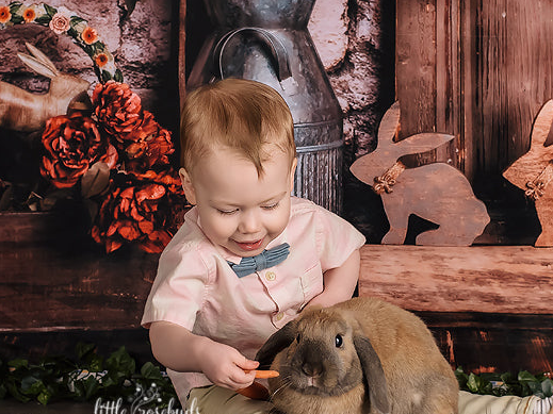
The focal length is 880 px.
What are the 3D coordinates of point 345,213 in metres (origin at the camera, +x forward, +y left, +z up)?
(2.52, -0.20, -0.02)

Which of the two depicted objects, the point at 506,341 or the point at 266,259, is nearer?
the point at 266,259

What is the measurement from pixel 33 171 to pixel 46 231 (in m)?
0.18

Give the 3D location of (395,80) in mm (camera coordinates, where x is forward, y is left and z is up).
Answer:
(2493, -340, 361)

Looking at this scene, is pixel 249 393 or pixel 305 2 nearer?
pixel 249 393

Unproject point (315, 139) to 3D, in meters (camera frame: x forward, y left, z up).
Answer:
(2.50, -0.11, 0.19)

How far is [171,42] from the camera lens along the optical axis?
8.49ft

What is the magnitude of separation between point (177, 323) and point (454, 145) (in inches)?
40.2

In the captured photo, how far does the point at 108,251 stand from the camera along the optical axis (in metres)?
2.60

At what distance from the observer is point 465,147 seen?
246cm

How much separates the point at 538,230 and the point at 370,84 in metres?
0.63

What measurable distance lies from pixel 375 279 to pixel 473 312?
293 mm

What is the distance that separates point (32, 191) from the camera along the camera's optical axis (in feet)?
8.67

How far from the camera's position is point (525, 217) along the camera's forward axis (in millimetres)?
2450

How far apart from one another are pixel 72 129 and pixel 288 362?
126 cm

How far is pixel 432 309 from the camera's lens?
248 cm

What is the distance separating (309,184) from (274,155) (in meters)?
0.69

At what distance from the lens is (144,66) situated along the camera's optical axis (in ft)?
8.54

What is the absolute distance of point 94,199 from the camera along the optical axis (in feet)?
8.56

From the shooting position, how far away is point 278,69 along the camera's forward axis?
2.49m
